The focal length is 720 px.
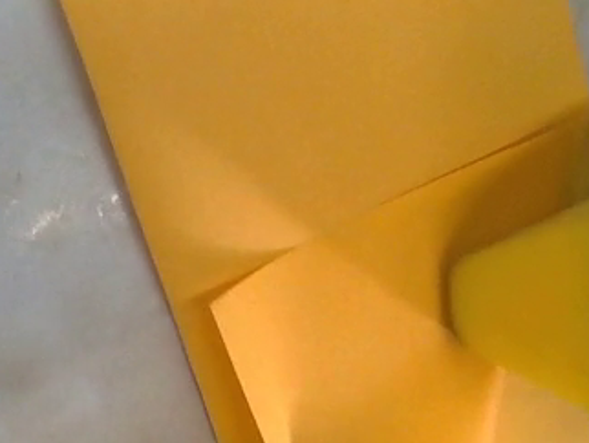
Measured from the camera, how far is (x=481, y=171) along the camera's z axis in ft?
0.452

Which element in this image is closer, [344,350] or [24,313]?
[24,313]

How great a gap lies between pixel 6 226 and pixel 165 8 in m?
0.040

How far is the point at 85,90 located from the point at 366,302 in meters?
0.058

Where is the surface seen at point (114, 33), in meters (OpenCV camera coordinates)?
(-0.026, -0.027, 0.104)

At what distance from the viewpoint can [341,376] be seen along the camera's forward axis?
0.121 meters

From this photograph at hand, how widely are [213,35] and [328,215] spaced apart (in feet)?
0.111

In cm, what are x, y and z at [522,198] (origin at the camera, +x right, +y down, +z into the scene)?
(4.4, -0.4, 14.2)

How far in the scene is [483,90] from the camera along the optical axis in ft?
0.453

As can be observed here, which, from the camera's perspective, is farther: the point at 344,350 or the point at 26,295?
the point at 344,350

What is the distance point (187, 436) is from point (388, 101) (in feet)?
0.215

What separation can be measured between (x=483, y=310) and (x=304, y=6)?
5.9 centimetres

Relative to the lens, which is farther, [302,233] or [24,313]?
[302,233]

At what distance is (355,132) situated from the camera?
12.4cm

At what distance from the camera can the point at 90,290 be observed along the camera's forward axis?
10.2 centimetres

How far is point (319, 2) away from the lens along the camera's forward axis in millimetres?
121

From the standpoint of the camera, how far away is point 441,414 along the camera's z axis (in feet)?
0.432

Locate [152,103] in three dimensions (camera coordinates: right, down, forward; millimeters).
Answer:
(-21, -17, 107)

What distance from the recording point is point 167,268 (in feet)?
0.352

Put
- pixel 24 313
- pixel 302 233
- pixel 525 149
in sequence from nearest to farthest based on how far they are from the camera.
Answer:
pixel 24 313, pixel 302 233, pixel 525 149

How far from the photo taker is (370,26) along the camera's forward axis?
0.413 ft

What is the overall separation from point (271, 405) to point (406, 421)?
28 mm

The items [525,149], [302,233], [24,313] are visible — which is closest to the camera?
[24,313]
